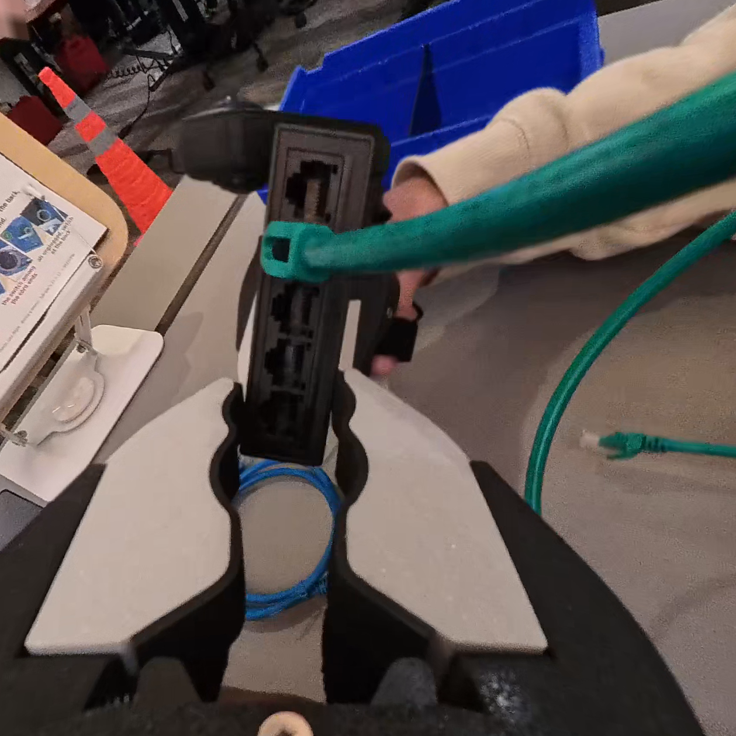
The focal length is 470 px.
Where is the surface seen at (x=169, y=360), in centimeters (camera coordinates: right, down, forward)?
(-23.0, -0.6, 50.9)

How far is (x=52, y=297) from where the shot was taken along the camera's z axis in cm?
39.7

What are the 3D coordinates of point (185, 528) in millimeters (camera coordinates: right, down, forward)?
(-31, 27, 72)

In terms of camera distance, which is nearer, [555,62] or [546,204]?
[546,204]

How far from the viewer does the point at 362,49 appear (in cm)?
54.7

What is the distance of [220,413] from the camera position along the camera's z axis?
103mm

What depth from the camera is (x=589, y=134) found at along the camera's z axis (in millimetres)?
337

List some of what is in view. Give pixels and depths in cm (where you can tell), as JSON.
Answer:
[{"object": "blue bin", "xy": [460, 55], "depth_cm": 54.3}, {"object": "green ethernet cord", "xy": [582, 183]}, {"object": "cream sleeve", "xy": [582, 116], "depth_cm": 33.8}, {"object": "coiled blue cord", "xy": [287, 605]}, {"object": "black switch", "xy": [308, 292], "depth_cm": 11.9}]

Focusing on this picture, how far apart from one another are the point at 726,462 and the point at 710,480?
0.050ft

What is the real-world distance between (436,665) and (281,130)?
113mm

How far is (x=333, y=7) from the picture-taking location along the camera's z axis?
287.0 cm

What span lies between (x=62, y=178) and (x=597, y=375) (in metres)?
0.49

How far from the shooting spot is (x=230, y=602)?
6.5 cm

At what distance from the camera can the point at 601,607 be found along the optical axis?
0.07 meters

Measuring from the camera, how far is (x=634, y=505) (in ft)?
0.97

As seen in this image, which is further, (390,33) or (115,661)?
(390,33)

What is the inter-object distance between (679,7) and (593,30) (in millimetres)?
134
